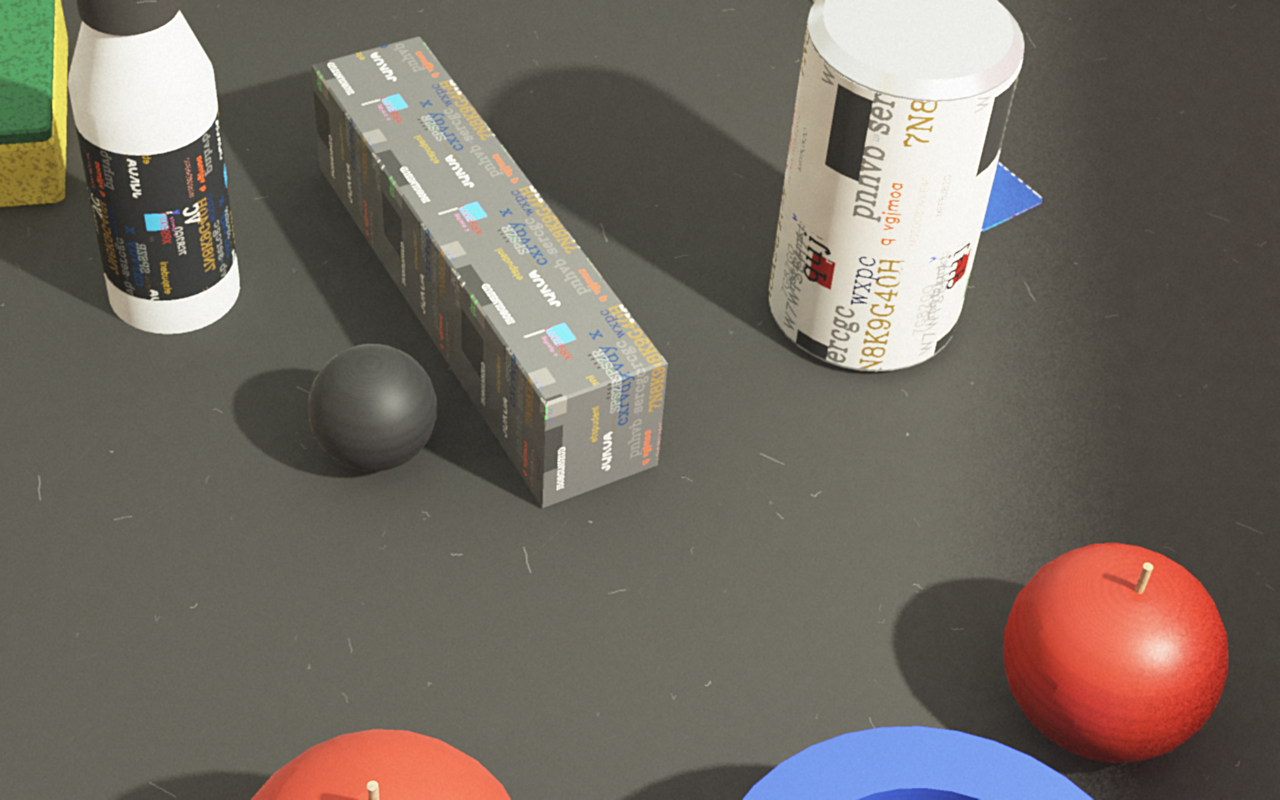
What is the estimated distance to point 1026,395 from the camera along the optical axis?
652mm

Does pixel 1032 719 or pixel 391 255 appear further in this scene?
pixel 391 255

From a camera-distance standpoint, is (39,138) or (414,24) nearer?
(39,138)

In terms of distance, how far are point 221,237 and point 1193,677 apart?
33.4cm

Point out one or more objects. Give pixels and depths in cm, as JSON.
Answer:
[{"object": "ball", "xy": [372, 407], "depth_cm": 58.4}, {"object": "box", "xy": [490, 272], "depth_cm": 60.9}]

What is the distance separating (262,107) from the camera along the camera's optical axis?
2.409ft

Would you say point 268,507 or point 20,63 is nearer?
point 268,507

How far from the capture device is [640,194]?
0.71 metres

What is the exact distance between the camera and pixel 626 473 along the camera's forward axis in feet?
2.02

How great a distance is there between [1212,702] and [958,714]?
0.238 feet

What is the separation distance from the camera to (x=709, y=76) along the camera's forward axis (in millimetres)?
764

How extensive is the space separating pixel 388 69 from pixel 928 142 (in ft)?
0.67

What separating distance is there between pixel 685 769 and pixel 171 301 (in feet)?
0.77

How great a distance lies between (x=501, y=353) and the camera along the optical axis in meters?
0.59

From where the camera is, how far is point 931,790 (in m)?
0.49

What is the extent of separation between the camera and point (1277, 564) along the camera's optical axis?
607mm

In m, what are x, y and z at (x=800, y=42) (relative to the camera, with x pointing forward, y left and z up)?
(0.783, -0.065, 0.144)

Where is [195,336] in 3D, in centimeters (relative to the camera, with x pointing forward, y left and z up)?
(64.9, 14.9, 2.1)
